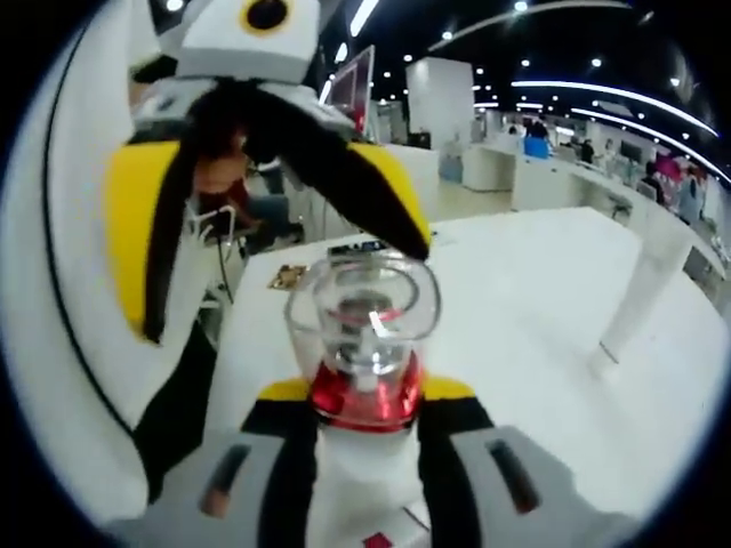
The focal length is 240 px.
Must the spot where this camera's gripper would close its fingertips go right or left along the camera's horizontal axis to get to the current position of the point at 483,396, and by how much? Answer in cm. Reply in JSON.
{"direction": "right", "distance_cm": 9.5}

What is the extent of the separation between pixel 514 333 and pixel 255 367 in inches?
11.67

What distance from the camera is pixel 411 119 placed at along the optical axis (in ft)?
13.40

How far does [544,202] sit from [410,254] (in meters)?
2.79

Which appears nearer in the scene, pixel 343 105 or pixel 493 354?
pixel 493 354

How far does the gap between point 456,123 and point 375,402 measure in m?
4.77

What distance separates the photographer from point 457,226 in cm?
48.8

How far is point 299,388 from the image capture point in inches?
3.69

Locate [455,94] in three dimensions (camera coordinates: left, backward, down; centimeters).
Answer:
(-162.3, -329.3, -327.6)

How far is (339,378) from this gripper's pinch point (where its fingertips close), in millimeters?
60

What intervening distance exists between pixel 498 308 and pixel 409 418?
0.25 meters

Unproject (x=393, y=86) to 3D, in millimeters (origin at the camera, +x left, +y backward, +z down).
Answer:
(-578, -4068, -4072)

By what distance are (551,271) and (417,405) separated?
384 mm

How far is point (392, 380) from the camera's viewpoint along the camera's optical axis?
0.250 feet

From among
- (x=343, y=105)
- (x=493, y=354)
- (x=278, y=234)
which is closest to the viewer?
(x=493, y=354)

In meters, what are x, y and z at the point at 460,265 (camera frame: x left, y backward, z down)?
(-0.149, -0.362, -0.010)

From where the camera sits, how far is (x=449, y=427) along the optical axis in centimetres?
6.4

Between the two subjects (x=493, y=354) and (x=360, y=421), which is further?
(x=493, y=354)

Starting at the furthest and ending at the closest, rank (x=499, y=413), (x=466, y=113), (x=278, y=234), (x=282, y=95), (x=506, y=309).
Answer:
(x=466, y=113) > (x=278, y=234) > (x=506, y=309) > (x=499, y=413) > (x=282, y=95)

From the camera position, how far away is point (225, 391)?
7.88 inches

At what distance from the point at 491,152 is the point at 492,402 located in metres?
3.67

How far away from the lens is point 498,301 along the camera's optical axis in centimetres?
28.1

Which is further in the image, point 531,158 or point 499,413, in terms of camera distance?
point 531,158

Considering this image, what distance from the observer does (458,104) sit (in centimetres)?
339.4

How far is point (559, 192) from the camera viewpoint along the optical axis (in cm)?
173.8

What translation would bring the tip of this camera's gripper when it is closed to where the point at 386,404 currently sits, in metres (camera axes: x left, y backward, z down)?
(0.005, 0.054, -0.009)

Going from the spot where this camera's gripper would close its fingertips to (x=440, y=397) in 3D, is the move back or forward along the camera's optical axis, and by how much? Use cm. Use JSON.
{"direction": "back", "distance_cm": 4.4}
